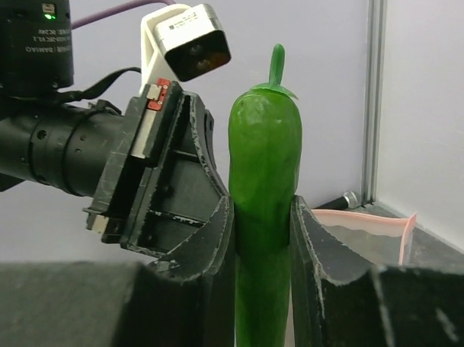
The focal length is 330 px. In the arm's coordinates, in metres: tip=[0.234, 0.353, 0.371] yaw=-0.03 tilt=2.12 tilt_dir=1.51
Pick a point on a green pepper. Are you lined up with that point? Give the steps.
Green pepper: at (264, 141)
Going straight down, the gripper lands at: (265, 202)
Gap right in the image ≈ 0.002 m
Gap up in the image ≈ -0.019 m, after correcting for the viewing angle (in raw pixels, the point is above the landing spot)
Image right, in the arm's axes = (cos(yaw), sin(yaw)) = (cos(-0.03), sin(-0.03)) = (1.000, -0.030)
Image up, in the arm's axes = (-sin(yaw), cos(yaw)) = (0.030, 1.000)
Move = gap right × image right + gap up × image up = 0.002 × (1.000, -0.030) + (-0.019) × (0.030, 1.000) = (0.001, -0.019) m
Target = tip + move = (0.234, 0.353) + (0.001, -0.019) = (0.235, 0.334) m
Length of the move = √(0.001² + (-0.019)²) = 0.019 m
Lined up (within 0.02 m)? 0.019 < 0.02, so yes
